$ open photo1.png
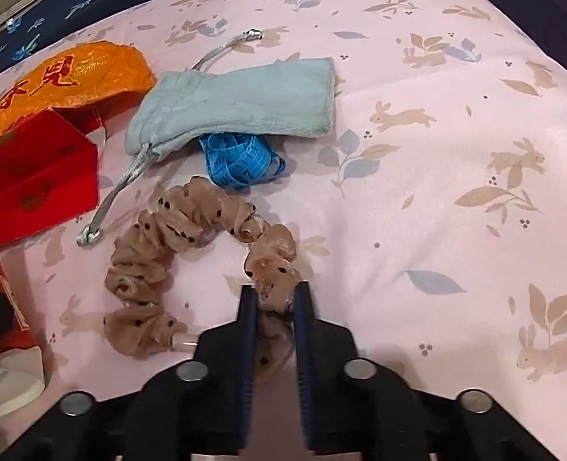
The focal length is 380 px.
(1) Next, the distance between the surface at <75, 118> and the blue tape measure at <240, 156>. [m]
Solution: 0.109
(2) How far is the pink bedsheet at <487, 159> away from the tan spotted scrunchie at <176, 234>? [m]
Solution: 0.131
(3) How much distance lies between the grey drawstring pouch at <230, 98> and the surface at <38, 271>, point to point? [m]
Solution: 0.124
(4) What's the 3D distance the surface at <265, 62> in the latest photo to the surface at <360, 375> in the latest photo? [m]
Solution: 0.179
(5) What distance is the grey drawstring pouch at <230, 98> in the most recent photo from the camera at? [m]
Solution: 0.161
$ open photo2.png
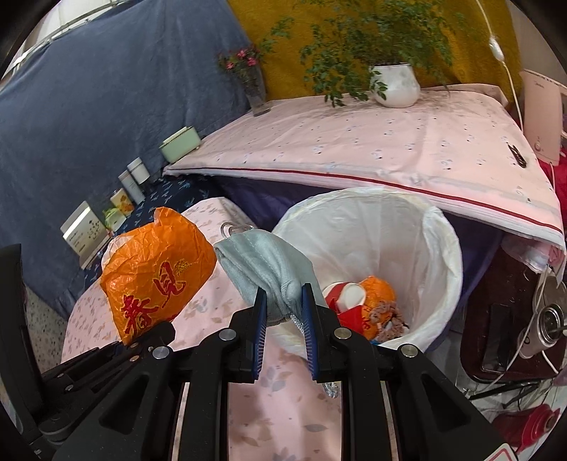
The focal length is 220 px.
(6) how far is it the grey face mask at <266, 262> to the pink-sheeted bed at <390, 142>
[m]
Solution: 0.369
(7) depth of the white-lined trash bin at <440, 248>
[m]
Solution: 0.212
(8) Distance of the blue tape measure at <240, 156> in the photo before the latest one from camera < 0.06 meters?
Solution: no
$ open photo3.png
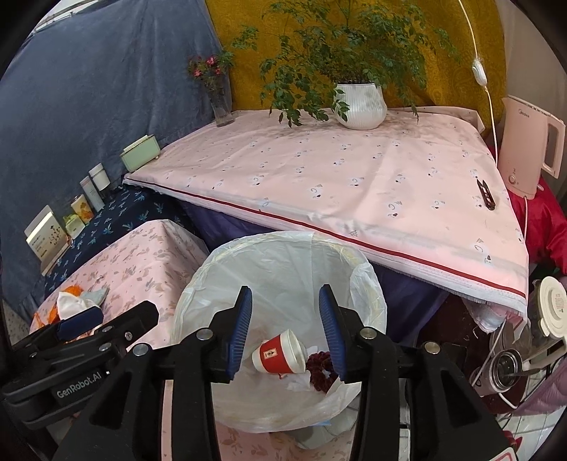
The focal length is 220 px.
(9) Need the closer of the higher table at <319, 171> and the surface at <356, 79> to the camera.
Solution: higher table at <319, 171>
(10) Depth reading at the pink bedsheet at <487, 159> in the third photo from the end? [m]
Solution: 0.142
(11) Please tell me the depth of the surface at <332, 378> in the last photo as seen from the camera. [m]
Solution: 0.325
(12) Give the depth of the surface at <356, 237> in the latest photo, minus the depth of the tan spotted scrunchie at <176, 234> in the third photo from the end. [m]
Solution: 0.119
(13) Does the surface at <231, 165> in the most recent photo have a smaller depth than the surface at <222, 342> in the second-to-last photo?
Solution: no
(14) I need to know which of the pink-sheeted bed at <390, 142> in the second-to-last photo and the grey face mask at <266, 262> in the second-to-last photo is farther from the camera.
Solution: pink-sheeted bed
